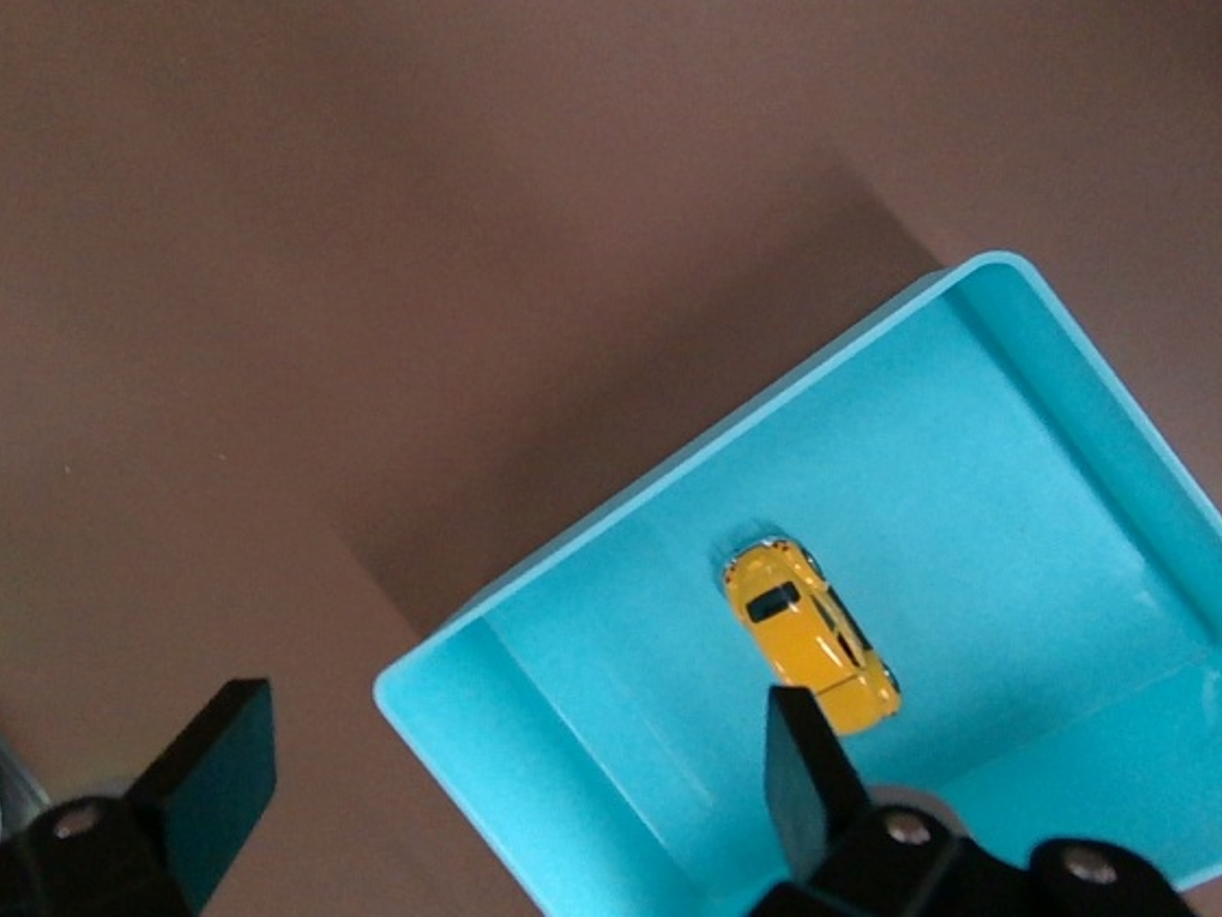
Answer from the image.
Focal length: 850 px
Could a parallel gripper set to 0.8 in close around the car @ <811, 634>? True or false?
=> false
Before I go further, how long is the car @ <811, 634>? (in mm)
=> about 103 mm
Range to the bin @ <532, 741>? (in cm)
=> about 43.7 cm
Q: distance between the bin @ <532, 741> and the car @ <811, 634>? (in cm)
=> about 15.6 cm
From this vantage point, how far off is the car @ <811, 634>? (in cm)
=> about 39.1 cm
